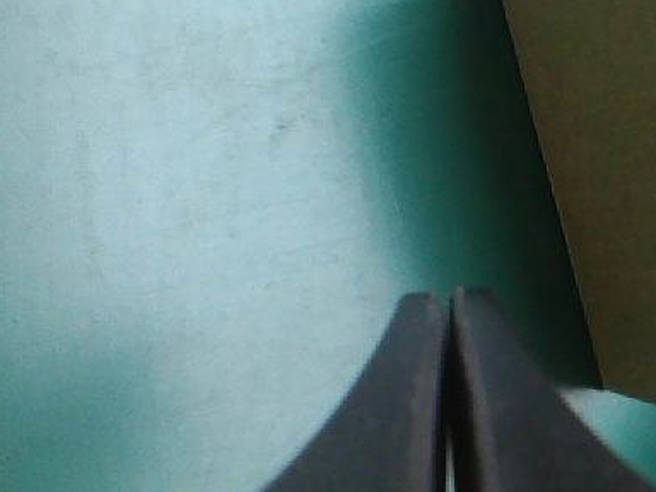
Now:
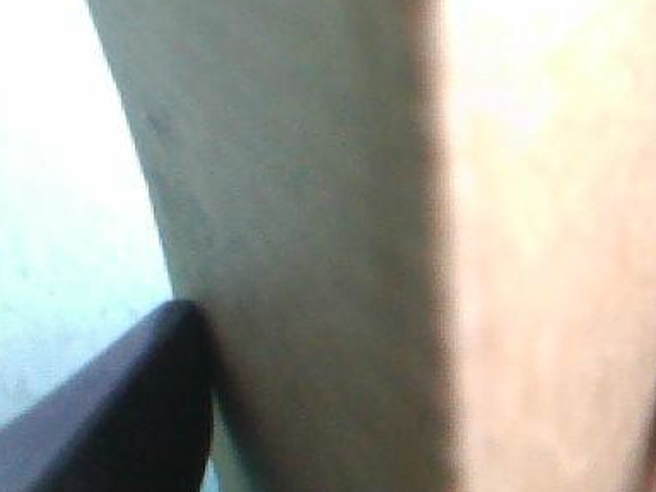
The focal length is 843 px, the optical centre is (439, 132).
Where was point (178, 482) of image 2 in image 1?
on the gripper
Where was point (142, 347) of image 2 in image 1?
on the gripper
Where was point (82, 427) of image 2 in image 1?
on the gripper
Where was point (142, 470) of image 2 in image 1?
on the gripper
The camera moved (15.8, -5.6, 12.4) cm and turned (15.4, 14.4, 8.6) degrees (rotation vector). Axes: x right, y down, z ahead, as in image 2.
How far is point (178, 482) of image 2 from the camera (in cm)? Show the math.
Match in image 1: it moves with the camera, so can't triangulate
Depth ≈ 10.5 cm
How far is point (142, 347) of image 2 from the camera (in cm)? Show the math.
Match in image 1: it moves with the camera, so can't triangulate
Depth ≈ 9.9 cm
